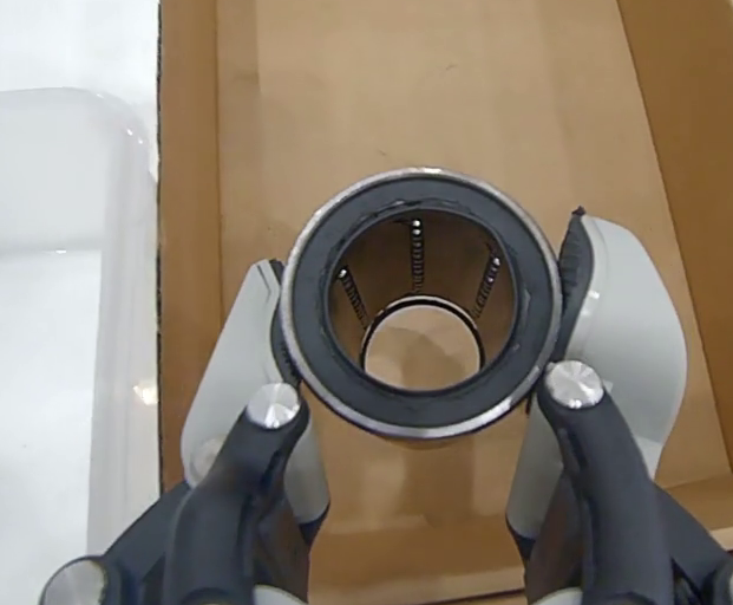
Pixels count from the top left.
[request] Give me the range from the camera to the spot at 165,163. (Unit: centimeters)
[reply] 18.7 centimeters.
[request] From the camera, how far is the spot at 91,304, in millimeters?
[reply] 245 millimeters.
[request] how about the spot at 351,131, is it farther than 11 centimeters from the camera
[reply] Yes.
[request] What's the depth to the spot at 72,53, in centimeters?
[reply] 27.1 centimeters.
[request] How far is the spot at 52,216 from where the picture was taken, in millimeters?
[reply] 220 millimeters.
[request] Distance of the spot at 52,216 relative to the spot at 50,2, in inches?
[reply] 5.2 inches.
